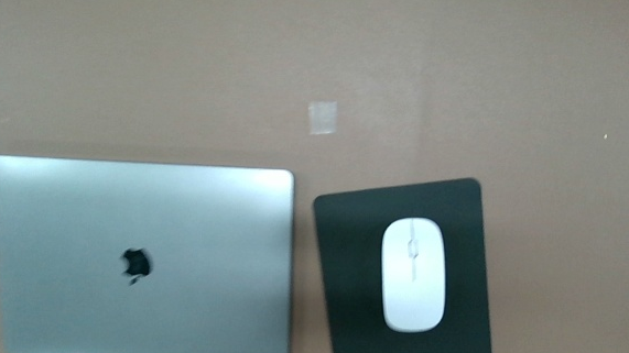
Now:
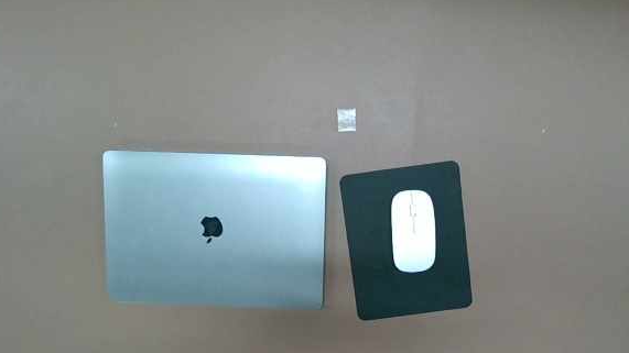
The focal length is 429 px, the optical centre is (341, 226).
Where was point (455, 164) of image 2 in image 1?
[476, 182]
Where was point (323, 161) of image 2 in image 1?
[289, 175]
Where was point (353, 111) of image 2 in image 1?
[332, 105]
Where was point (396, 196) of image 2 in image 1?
[390, 227]
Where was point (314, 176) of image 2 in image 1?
[276, 196]
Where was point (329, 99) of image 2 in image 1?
[299, 88]
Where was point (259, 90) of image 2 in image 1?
[200, 74]
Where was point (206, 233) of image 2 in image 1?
[131, 271]
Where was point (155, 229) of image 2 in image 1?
[62, 263]
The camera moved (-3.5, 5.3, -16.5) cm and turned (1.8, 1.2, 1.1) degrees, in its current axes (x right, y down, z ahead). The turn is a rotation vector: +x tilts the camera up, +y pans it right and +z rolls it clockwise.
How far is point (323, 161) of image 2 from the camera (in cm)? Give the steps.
Match in image 1: (289, 175)
Lens distortion: small
Without the rotation = (289, 175) rotated by (-1.8, -1.2, -1.1) degrees = (279, 190)
Shift in x = 279 − 323 = -44 px
Pixels from centre = 279 − 341 = -62 px
Depth = (focal length × move right − pixels from centre × move ahead) / shift = (429 × (-3.5) − (-62) × (-16.5)) / (-44) = (-1501.5 − 1023) / (-44) = -2524.5 / (-44) = 57.4 cm
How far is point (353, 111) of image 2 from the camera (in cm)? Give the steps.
Match in image 1: (332, 105)
Lens distortion: small
Without the rotation = (332, 105) rotated by (-1.8, -1.2, -1.1) degrees = (321, 120)
Shift in x = 321 − 353 = -32 px
Pixels from centre = 321 − 341 = -20 px
Depth = (focal length × move right − pixels from centre × move ahead) / shift = (429 × (-3.5) − (-20) × (-16.5)) / (-32) = (-1501.5 − 330) / (-32) = -1831.5 / (-32) = 57.2 cm
